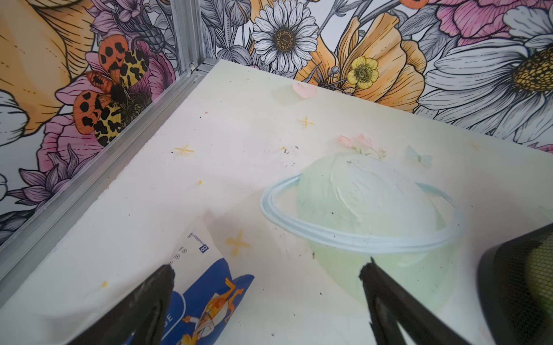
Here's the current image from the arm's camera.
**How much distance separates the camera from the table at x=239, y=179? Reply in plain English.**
24.7 cm, roughly.

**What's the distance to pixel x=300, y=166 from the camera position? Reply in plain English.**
Maybe 27.1 cm.

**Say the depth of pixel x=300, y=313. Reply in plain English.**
Close to 16.6 cm.

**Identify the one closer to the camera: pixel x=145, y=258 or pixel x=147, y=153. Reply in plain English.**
Pixel x=145, y=258 is closer to the camera.

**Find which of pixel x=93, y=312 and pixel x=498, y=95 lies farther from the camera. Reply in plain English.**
Pixel x=498, y=95, by depth.

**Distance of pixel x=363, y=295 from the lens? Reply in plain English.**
Its depth is about 18.3 cm.

